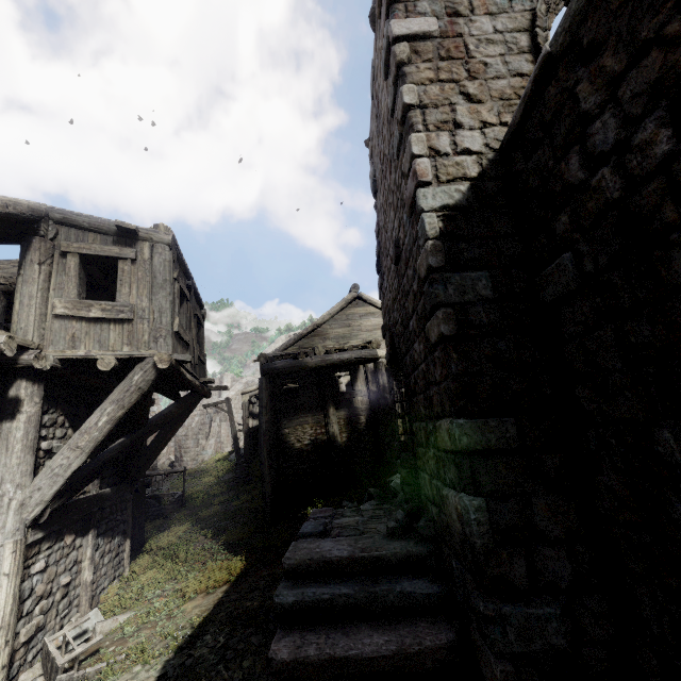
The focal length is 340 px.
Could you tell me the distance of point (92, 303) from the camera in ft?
21.5

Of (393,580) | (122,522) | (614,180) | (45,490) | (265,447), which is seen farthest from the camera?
(265,447)

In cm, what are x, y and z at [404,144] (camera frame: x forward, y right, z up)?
(505, 96, 291)

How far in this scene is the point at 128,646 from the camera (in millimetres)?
5770

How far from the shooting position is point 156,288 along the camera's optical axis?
273 inches

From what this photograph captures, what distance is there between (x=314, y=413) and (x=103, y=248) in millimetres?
9887

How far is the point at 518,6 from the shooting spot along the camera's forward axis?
5129 mm

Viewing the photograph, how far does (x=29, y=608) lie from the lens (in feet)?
18.4

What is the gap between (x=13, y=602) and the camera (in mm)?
5141

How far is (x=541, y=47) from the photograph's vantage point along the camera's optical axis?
188 inches

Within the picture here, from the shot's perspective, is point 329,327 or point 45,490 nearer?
point 45,490

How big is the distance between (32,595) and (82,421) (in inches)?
126

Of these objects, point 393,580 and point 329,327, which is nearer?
point 393,580

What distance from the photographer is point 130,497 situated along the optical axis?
387 inches

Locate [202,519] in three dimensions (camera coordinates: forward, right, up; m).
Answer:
(13.50, -5.46, -7.11)

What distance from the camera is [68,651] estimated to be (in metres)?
6.04

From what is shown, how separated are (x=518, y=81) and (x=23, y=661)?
454 inches

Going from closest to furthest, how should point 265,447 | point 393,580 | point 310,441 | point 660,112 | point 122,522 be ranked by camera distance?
1. point 660,112
2. point 393,580
3. point 122,522
4. point 265,447
5. point 310,441

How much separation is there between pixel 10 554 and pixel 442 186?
8277 mm

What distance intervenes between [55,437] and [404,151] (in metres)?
8.22

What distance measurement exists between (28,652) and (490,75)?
37.3 ft

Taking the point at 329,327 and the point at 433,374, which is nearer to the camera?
the point at 433,374

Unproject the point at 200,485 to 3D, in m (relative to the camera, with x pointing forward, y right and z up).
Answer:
(20.72, -8.51, -8.84)
